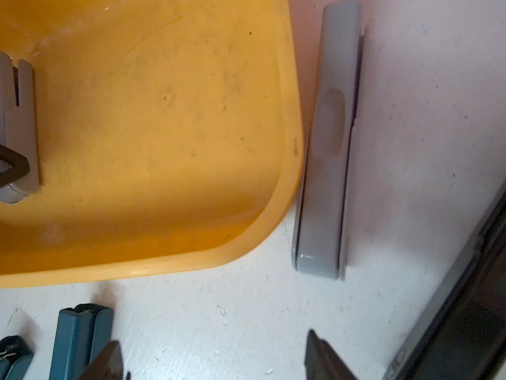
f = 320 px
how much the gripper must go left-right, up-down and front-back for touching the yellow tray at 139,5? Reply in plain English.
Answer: Expressed in the hand's own frame, the displacement to the yellow tray at 139,5 is 8.0 centimeters to the left, 8.5 centimeters up and 27.1 centimeters forward.
